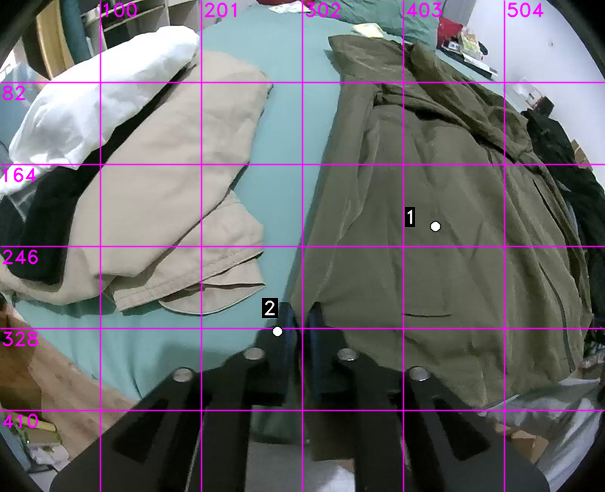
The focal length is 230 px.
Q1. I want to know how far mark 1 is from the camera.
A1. Roughly 181 mm.

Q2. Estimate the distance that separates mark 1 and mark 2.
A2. Somewhere around 165 mm.

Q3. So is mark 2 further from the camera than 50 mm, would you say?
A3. Yes.

